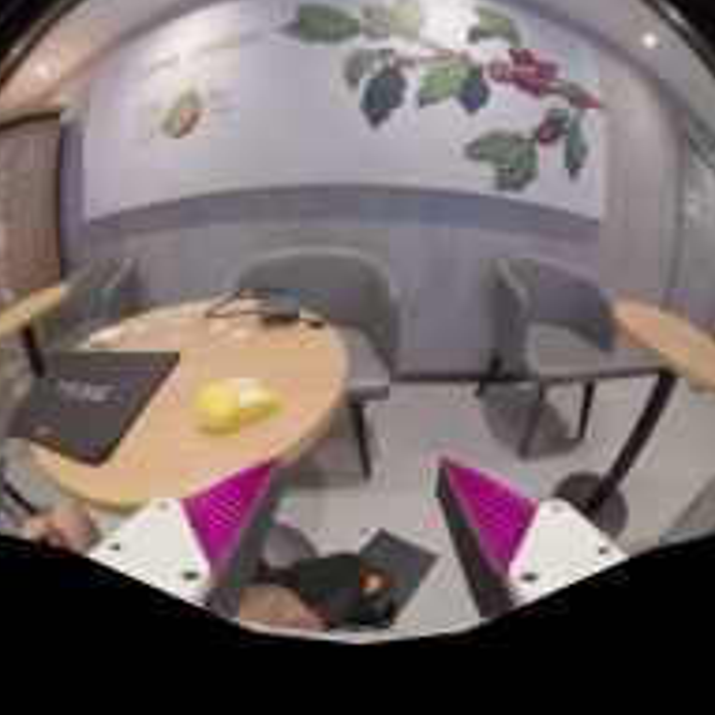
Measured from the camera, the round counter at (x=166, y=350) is 0.48 metres away.
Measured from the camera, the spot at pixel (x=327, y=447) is 1.42 metres away.
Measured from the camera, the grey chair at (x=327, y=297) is 1.34 metres away.
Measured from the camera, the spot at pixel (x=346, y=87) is 1.05 metres away.
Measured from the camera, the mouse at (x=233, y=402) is 0.33 metres away.
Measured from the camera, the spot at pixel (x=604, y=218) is 1.29 metres away.
